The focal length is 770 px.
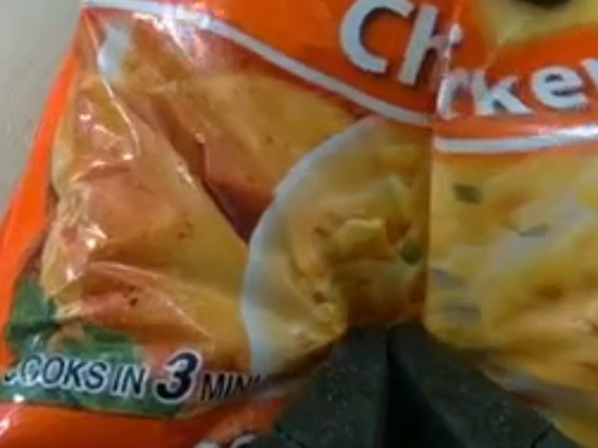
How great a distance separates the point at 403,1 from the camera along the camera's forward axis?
0.102 metres

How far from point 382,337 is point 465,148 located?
27 millimetres

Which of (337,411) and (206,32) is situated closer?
(337,411)

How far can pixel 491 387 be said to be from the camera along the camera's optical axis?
0.274 ft

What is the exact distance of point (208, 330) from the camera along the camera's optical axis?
92 millimetres

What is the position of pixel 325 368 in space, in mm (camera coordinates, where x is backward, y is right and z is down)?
(-90, 3, 17)

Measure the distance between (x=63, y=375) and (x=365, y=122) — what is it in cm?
4.9

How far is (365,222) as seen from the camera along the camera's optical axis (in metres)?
0.100

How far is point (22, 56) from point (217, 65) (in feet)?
0.168

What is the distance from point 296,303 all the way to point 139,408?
2.2 centimetres

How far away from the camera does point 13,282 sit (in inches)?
3.81

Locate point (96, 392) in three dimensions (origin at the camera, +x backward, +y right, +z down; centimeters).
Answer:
(-8.9, -2.3, 1.9)

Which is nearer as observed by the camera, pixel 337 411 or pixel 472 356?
pixel 337 411

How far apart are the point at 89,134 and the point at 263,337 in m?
0.034

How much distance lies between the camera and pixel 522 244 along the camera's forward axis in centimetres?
9.8

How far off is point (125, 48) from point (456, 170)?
4.6 cm

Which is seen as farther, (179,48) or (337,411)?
(179,48)

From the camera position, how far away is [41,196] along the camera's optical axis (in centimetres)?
10.2

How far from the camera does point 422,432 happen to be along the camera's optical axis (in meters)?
0.082

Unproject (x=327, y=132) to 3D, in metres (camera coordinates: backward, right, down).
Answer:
(-0.100, 0.004, -0.012)

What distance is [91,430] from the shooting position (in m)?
0.089
